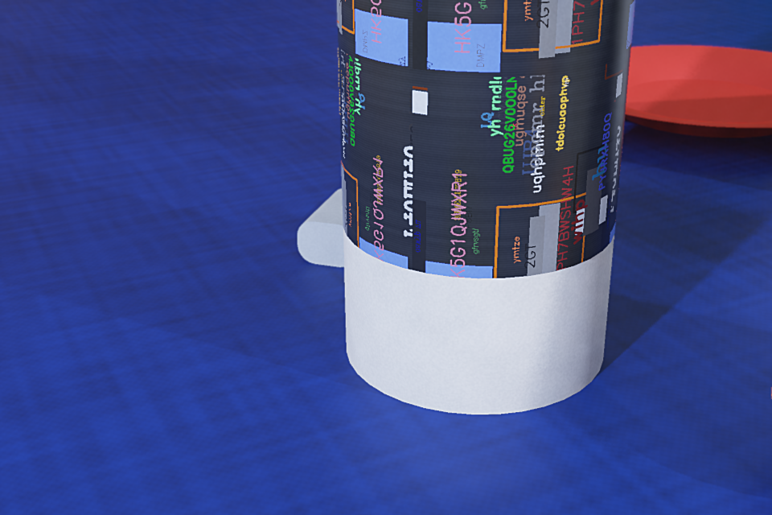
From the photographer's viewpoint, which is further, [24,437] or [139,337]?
[139,337]

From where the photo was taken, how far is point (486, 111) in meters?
0.25

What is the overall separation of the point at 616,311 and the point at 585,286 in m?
0.06

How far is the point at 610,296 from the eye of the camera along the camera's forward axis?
13.51 inches

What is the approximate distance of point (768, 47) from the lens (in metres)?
0.65

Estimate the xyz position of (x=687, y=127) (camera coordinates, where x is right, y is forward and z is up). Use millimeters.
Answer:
(140, 489, 60)

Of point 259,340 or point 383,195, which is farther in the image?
point 259,340

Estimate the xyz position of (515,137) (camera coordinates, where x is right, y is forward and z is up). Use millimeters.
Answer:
(31, 249, 28)

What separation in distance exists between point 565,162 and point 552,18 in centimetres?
3.6

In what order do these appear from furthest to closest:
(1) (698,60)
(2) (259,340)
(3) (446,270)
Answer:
(1) (698,60) > (2) (259,340) > (3) (446,270)

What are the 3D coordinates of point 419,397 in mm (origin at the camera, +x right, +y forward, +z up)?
(9, 283, -38)

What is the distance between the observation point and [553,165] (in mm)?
254

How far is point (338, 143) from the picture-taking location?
48.9 cm

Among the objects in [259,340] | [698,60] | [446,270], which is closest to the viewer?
[446,270]

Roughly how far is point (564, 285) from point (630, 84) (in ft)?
1.04

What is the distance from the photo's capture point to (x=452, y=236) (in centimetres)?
26.0

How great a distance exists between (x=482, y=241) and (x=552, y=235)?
0.02 meters

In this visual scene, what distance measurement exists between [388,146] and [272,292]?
104 millimetres

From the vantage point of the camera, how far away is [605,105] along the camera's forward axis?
0.26m

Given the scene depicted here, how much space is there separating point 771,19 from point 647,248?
42.3cm

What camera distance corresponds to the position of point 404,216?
10.37 inches

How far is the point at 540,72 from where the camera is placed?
0.24 meters
